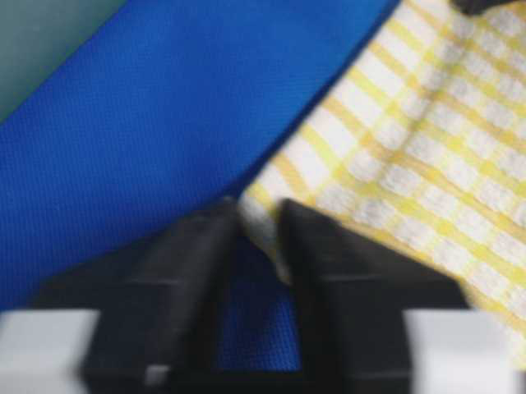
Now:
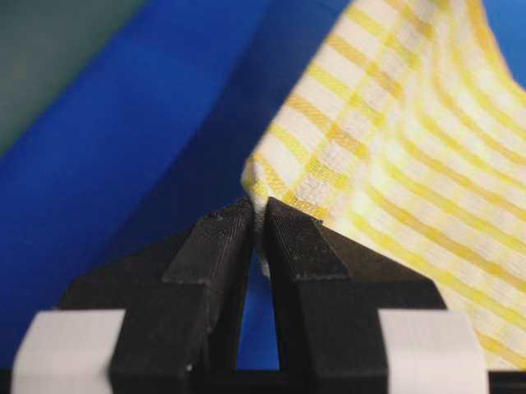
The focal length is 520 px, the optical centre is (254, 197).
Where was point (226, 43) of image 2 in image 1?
out of view
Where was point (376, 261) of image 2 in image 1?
on the gripper
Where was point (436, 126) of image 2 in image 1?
out of view
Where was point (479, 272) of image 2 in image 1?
out of view
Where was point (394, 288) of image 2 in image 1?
on the gripper
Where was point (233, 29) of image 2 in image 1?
out of view
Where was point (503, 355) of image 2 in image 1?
out of view
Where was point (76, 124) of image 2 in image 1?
[121, 59]
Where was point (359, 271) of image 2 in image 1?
on the gripper
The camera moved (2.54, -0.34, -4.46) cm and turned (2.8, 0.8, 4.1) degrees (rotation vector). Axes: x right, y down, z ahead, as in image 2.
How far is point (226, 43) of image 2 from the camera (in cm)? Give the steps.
Same point in image 1: out of view, so can't triangulate
Depth ≈ 24.0 cm
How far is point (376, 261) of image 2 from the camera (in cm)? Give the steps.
Same point in image 1: it moves with the camera, so can't triangulate
Depth ≈ 9.1 cm
